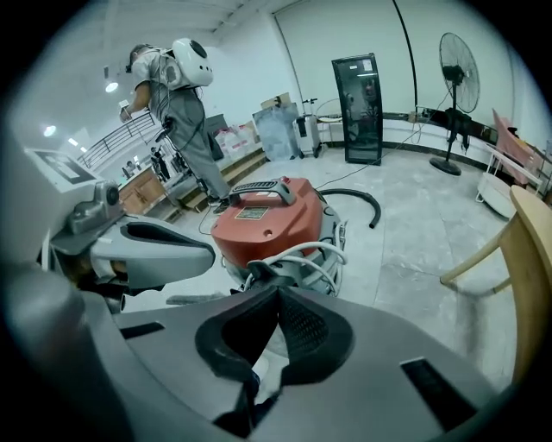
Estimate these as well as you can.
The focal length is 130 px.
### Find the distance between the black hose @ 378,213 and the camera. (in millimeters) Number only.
656

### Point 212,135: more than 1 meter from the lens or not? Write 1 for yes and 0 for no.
1

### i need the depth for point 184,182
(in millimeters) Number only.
2010

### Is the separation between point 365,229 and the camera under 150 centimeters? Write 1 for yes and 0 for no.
1

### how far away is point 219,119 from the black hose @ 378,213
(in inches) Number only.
120.1

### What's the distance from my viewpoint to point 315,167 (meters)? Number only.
1.400

